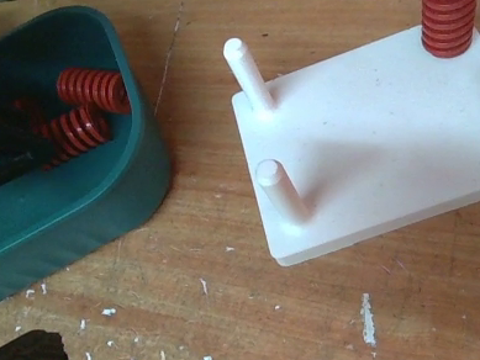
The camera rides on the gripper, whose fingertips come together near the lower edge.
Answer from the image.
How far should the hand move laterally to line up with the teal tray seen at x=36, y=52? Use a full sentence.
Lining my fingers up with the teal tray seen at x=36, y=52 takes a sideways move of 182 mm to the left.
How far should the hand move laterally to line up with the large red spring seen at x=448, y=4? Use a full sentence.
Lining my fingers up with the large red spring seen at x=448, y=4 takes a sideways move of 84 mm to the right.
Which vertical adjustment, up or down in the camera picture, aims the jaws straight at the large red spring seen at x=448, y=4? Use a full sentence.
In the gripper's camera frame, the direction toward the large red spring seen at x=448, y=4 is up.
